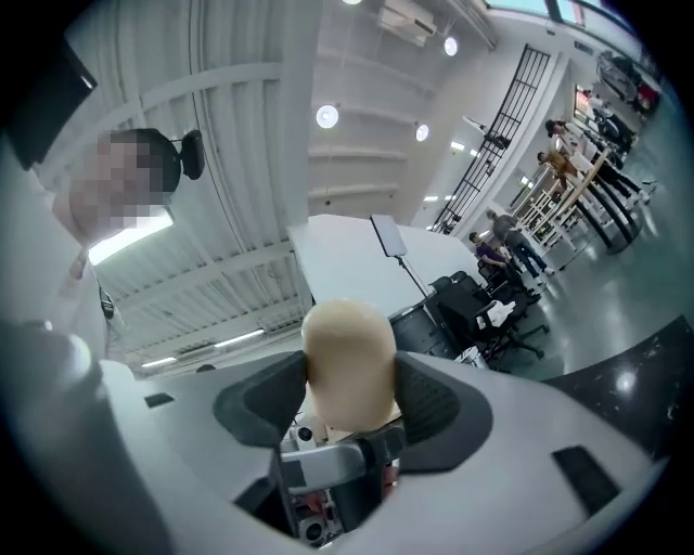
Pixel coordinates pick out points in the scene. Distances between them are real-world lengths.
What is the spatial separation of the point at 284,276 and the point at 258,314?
1298 millimetres

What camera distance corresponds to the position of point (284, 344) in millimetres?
4408

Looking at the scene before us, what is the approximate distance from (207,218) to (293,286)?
2.179 meters

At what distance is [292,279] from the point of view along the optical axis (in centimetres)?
312.6

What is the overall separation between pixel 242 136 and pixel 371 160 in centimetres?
523.3

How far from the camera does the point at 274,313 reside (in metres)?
3.566

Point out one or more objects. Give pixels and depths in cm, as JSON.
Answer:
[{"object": "soap", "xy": [348, 361], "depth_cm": 8.6}]

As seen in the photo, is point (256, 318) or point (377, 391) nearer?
point (377, 391)

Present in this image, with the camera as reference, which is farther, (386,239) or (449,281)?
(449,281)

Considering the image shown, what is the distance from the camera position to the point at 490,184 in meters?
3.539

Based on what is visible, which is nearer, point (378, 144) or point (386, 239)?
point (386, 239)

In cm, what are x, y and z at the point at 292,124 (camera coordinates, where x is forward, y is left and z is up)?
(97.1, 43.3, 115.3)

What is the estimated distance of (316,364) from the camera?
9.0 cm

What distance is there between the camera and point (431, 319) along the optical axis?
153.3cm

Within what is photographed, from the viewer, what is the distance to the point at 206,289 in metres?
2.194

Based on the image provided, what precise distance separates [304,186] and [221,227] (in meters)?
1.085

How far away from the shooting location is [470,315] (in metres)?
1.374

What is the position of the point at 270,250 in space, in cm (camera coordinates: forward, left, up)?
(215.3, 108.5, 30.2)
